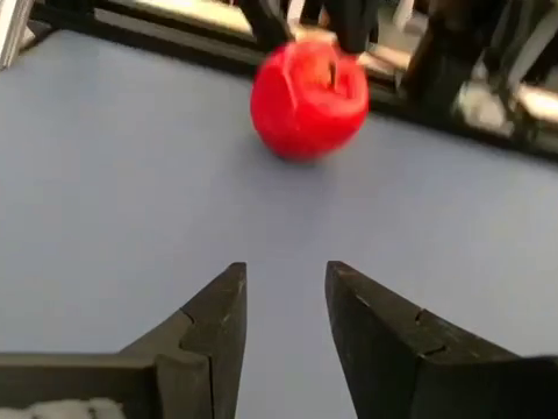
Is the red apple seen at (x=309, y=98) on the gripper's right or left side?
Right.

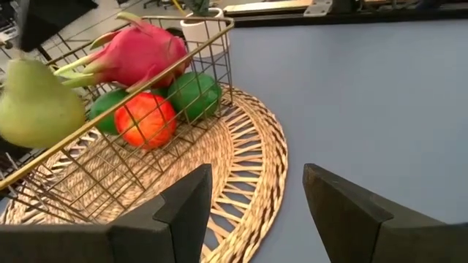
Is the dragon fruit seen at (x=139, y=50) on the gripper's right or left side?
Left.

